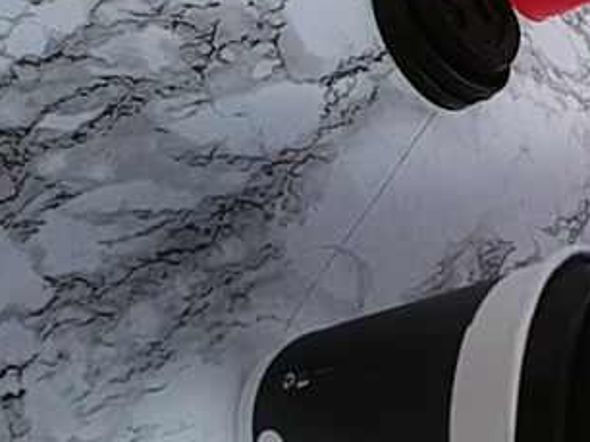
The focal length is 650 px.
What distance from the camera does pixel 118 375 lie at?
179 mm

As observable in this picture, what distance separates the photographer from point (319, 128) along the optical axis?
25.7cm

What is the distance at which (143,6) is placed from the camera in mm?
214

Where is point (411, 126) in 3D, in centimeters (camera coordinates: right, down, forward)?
(5.4, -4.4, 29.8)

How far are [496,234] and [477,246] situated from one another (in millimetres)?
21

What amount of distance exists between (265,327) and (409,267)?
0.276 ft

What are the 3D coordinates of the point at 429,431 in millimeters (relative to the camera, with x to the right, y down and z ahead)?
(28, 44, 129)

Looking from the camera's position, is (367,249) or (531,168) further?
(531,168)

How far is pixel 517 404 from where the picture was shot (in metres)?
0.113

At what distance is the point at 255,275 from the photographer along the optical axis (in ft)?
0.723

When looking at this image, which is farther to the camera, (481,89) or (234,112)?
(481,89)

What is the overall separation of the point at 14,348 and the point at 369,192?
157 millimetres

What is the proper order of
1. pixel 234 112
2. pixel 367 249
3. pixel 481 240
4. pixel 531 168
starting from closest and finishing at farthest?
pixel 234 112
pixel 367 249
pixel 481 240
pixel 531 168

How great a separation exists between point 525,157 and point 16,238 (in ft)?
0.966

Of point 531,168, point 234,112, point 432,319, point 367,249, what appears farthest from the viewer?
point 531,168

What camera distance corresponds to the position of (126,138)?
7.84 inches

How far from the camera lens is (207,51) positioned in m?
0.228

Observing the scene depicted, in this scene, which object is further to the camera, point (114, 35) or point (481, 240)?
point (481, 240)

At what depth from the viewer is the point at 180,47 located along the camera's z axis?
0.722ft

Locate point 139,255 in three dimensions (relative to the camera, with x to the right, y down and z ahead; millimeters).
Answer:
(-47, 10, 193)

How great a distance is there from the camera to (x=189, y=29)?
8.86 inches

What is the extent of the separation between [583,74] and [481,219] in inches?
9.08

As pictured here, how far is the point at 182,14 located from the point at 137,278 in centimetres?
9.7
